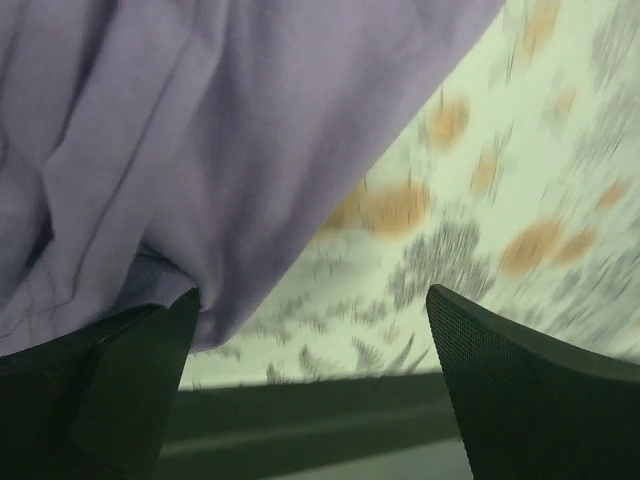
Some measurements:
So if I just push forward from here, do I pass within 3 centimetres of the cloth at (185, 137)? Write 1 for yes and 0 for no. 0
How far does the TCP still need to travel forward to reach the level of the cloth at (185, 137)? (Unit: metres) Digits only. 0.016
